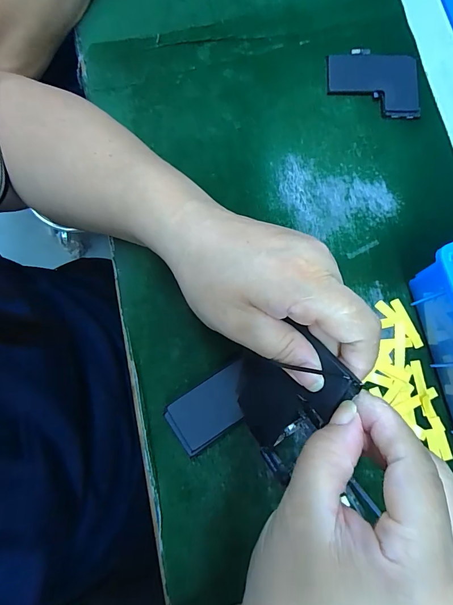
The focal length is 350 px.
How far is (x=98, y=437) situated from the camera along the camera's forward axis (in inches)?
12.32

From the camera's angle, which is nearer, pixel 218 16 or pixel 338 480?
pixel 338 480

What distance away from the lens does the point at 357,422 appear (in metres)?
0.149

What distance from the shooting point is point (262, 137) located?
0.300m

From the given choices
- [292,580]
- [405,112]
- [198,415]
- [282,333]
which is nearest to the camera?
[292,580]

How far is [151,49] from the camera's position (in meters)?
0.315

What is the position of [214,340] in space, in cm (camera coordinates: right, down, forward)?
(-0.9, 2.9, 26.4)

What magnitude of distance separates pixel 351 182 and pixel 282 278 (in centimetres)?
18.9

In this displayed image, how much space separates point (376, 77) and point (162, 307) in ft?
0.888

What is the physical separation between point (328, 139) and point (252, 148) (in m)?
0.066

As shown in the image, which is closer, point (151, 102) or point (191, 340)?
point (191, 340)

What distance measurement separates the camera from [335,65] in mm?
306

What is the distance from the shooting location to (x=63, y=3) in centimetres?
30.6

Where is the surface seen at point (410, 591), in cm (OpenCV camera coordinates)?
(5.5, 8.6, 10.3)

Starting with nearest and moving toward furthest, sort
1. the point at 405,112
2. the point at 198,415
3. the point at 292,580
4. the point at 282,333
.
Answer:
the point at 292,580 < the point at 282,333 < the point at 198,415 < the point at 405,112

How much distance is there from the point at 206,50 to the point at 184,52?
21 millimetres

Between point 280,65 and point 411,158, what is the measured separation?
143 mm

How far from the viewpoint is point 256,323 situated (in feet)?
0.521

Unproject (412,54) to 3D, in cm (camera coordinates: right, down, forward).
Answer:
(16.4, -21.9, 30.7)

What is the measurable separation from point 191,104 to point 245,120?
0.051 m

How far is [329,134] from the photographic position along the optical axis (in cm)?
30.0

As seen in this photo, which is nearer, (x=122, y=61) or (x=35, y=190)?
(x=35, y=190)

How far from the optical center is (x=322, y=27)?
12.47 inches
